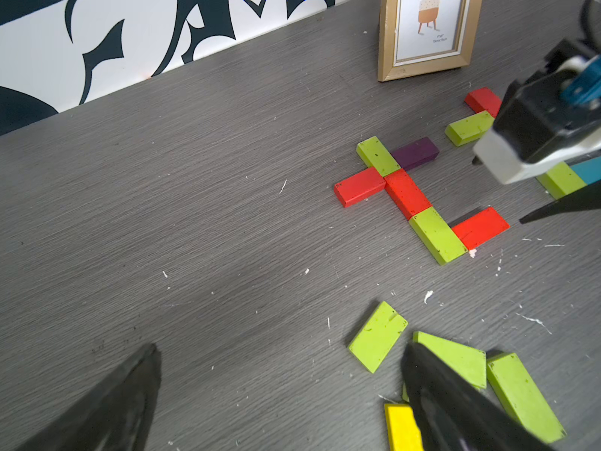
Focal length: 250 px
From where this photo was taken, how far away is the red arm block seen at (484, 224)? -> approx. 287 mm
To aim straight at the purple block seen at (417, 152), how far up or down in the tool frame should the gripper travel? -> up: 7 mm
Left or right: which way must the jaws travel to line up with the lime green block seen at (379, 334)? -> right
On which side, left or right, of the fingers is the purple block seen at (417, 152)? -> right
